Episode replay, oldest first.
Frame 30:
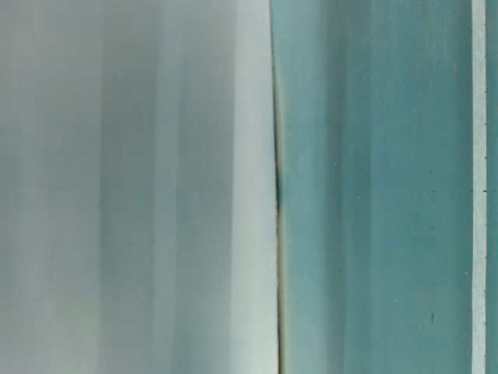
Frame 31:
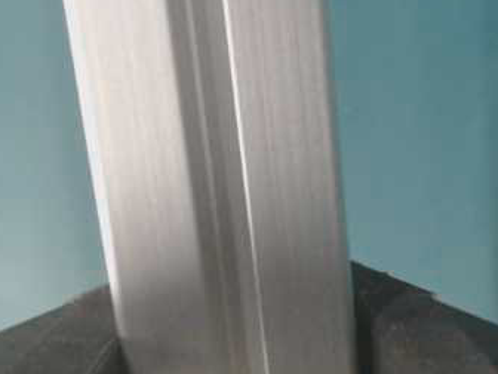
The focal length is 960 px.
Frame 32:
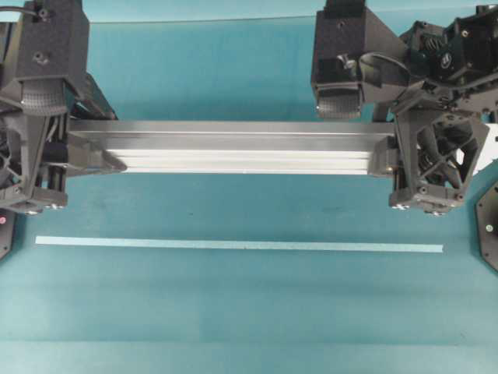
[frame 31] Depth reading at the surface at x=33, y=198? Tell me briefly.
Its depth is about 19.3 in.
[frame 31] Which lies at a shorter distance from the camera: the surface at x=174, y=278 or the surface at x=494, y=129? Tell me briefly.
The surface at x=174, y=278 is closer to the camera.
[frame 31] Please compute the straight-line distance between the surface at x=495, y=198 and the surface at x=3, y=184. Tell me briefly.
Just about 9.8 in.
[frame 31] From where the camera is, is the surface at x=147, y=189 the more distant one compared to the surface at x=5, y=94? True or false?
false
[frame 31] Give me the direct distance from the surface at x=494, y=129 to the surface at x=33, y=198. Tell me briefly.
About 9.3 in apart.
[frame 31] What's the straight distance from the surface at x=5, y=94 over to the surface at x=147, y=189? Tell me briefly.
Somewhere around 15.1 in.
